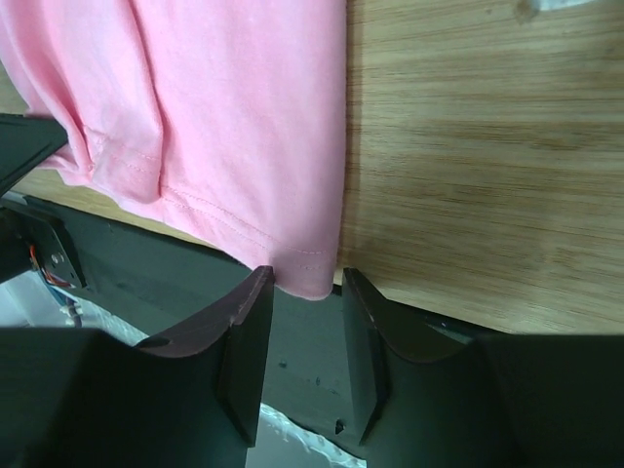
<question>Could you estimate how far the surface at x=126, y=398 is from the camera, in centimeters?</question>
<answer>4.0 cm</answer>
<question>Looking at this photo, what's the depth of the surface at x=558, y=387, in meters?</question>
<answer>0.032 m</answer>
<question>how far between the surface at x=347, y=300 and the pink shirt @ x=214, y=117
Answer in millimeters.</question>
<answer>85 mm</answer>
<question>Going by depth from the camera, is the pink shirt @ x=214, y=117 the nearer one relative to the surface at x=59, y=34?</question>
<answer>Yes</answer>
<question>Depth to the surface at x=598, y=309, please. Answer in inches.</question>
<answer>4.0 in</answer>
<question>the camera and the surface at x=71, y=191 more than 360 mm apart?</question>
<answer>No</answer>
